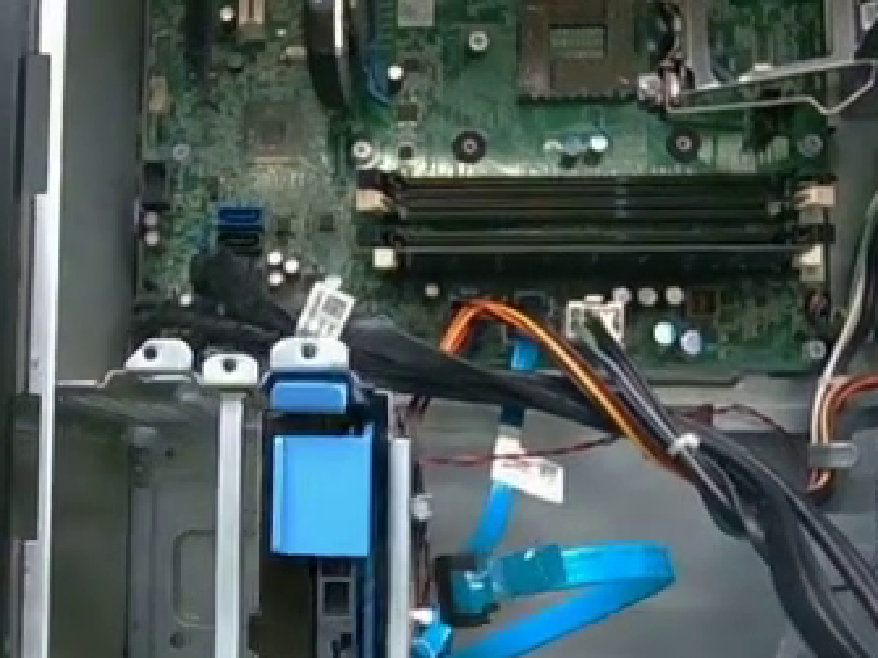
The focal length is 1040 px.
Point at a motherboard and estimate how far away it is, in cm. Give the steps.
Position in the image: (480, 35)
Edge pixels: (148, 60), (831, 85)
Size in pixels = sqrt((831 - 148)**2 + (85 - 60)**2) = 683 px
Actual size ~ 24.0 cm
Depth = focal length * actual size / size in pixels = 1040 * 24.0 / 683 = 36.5 cm
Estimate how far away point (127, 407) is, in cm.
30.1
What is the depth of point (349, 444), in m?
0.231
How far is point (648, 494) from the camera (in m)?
0.379
